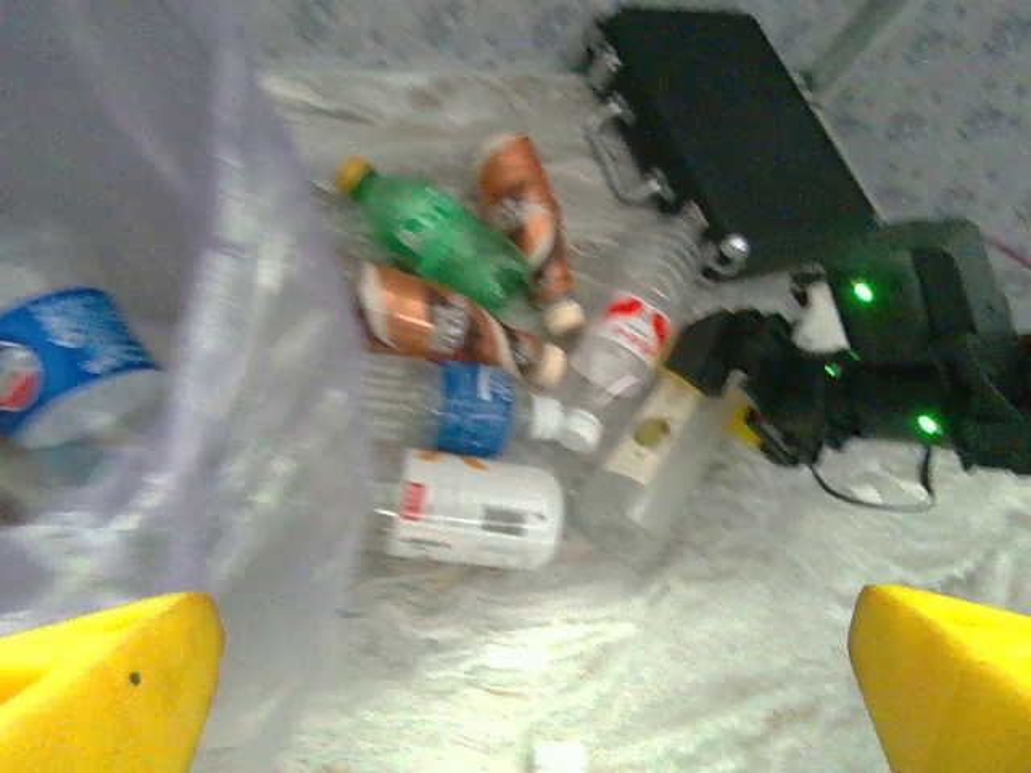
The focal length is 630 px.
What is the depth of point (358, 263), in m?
0.490
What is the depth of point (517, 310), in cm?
51.2
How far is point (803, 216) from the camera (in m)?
0.588
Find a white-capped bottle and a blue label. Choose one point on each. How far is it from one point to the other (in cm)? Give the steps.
White-capped bottle: at (448, 508), depth ≈ 36.8 cm
Blue label: at (66, 338), depth ≈ 24.6 cm
Difference across the image ≈ 16.3 cm
Depth difference = 36.8 - 24.6 = 12.2 cm
Total distance = sqrt(difference across the image^2 + depth difference^2) = sqrt(16.3^2 + 12.2^2) = 20.4 cm
